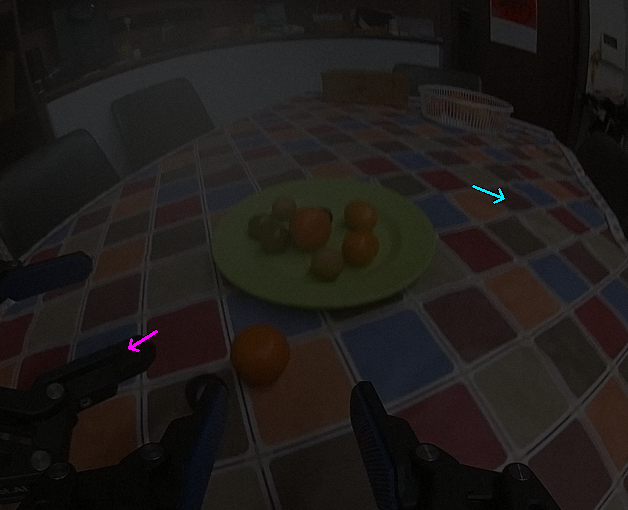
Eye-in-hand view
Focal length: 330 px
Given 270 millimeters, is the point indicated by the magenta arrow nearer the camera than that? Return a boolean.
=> True
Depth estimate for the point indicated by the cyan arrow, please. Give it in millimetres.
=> 421 millimeters
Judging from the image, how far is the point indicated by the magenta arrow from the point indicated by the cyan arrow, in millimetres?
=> 484 millimeters
